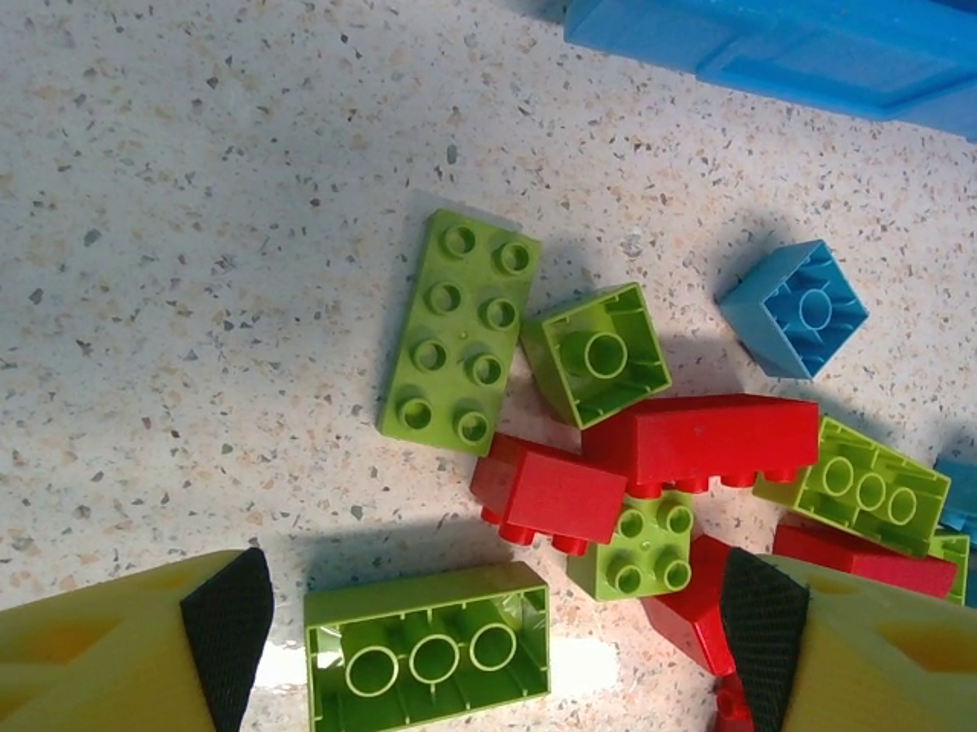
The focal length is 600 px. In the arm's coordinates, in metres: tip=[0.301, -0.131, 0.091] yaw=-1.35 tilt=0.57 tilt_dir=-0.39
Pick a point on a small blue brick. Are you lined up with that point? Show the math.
Small blue brick: at (796, 308)
Going straight down, the gripper lands at: (400, 480)
Gap right in the image ≈ 0.119 m
Gap up in the image ≈ 0.050 m
Image right, in the arm's axes = (cos(yaw), sin(yaw)) = (cos(-1.35), sin(-1.35)) = (0.219, -0.976)
Image up, in the arm's axes = (-sin(yaw), cos(yaw)) = (0.976, 0.219)
Move = gap right × image right + gap up × image up = 0.119 × (0.219, -0.976) + 0.050 × (0.976, 0.219) = (0.075, -0.105) m
New position = tip + move = (0.301, -0.131) + (0.075, -0.105) = (0.376, -0.236) m
Length of the move = √(0.075² + (-0.105)²) = 0.129 m
Lined up (within 0.02 m)? 0.129 ≥ 0.02, so no
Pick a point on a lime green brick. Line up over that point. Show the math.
Lime green brick: at (643, 563)
Going straight down, the gripper lands at: (400, 480)
Gap right in the image ≈ 0.067 m
Gap up in the image ≈ -0.025 m
Image right, in the arm's axes = (cos(yaw), sin(yaw)) = (cos(-1.35), sin(-1.35)) = (0.219, -0.976)
Image up, in the arm's axes = (-sin(yaw), cos(yaw)) = (0.976, 0.219)
Move = gap right × image right + gap up × image up = 0.067 × (0.219, -0.976) + (-0.025) × (0.976, 0.219) = (-0.010, -0.071) m
New position = tip + move = (0.301, -0.131) + (-0.010, -0.071) = (0.291, -0.202) m
Length of the move = √((-0.010)² + (-0.071)²) = 0.072 m
Lined up before the move (within 0.02 m)? 0.072 ≥ 0.02, so no
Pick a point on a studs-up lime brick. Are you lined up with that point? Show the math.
Studs-up lime brick: at (446, 389)
Going straight down, the gripper lands at: (400, 480)
Gap right in the image ≈ 0.011 m
Gap up in the image ≈ 0.026 m
Image right, in the arm's axes = (cos(yaw), sin(yaw)) = (cos(-1.35), sin(-1.35)) = (0.219, -0.976)
Image up, in the arm's axes = (-sin(yaw), cos(yaw)) = (0.976, 0.219)
Move = gap right × image right + gap up × image up = 0.011 × (0.219, -0.976) + 0.026 × (0.976, 0.219) = (0.028, -0.005) m
New position = tip + move = (0.301, -0.131) + (0.028, -0.005) = (0.329, -0.136) m
Length of the move = √(0.028² + (-0.005)²) = 0.028 m
Lined up (within 0.02 m)? 0.028 ≥ 0.02, so no
